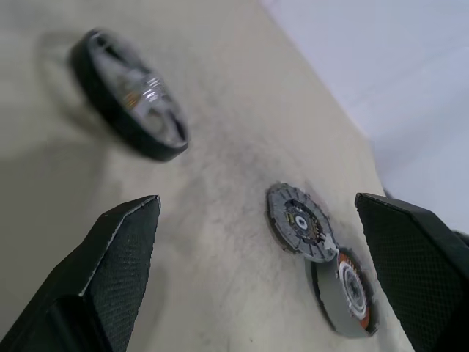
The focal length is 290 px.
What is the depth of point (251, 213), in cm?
25.7
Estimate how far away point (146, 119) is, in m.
0.167
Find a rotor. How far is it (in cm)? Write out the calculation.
Location: (132, 95)
Endpoints: (81, 40), (180, 152)
Size in the image = √((180 - 81)² + (152 - 40)²) = 149 px
Real size ≈ 8.2 cm
Depth = focal length · real size / size in the image = 290 · 8.2 / 149 = 16.0 cm
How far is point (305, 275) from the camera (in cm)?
28.5
